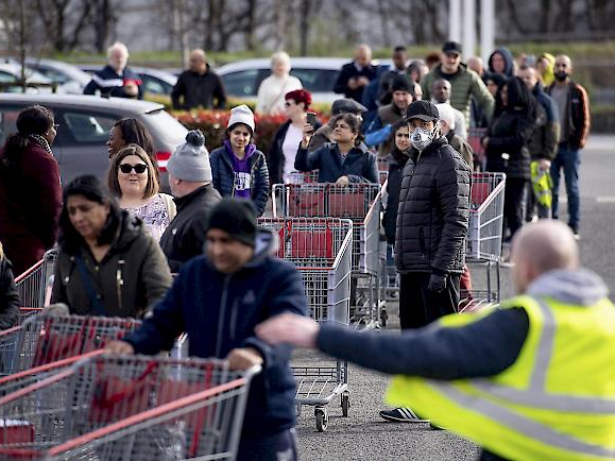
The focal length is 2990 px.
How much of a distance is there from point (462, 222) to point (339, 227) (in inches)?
66.0

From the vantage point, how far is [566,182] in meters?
32.8

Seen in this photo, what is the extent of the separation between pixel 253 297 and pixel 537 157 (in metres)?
20.6

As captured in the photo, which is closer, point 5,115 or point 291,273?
point 291,273

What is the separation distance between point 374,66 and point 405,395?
31.1m

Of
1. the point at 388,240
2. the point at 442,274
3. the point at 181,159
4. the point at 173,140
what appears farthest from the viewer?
the point at 173,140

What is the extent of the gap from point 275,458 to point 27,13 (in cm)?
4132

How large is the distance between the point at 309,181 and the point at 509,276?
5283mm

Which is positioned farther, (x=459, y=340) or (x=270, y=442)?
(x=270, y=442)

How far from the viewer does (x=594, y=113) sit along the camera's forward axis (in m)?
70.5

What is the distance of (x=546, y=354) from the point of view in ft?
28.9

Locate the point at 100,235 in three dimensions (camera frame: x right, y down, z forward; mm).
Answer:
(-820, 19, 11834)

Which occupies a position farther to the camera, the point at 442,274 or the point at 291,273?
the point at 442,274

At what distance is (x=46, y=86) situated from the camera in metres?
44.6

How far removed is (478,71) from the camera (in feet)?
118

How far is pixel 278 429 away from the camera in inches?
416

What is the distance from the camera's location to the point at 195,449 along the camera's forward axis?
31.3ft

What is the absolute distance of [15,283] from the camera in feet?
48.0

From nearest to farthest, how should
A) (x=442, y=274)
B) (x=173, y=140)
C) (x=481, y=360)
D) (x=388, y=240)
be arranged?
(x=481, y=360) → (x=442, y=274) → (x=388, y=240) → (x=173, y=140)

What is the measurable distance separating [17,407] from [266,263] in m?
0.99

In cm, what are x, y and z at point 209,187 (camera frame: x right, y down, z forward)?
(-46, -20, 1394)

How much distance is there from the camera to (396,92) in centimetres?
2745

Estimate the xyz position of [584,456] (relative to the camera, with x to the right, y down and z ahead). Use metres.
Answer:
(0.83, 0.68, 8.98)
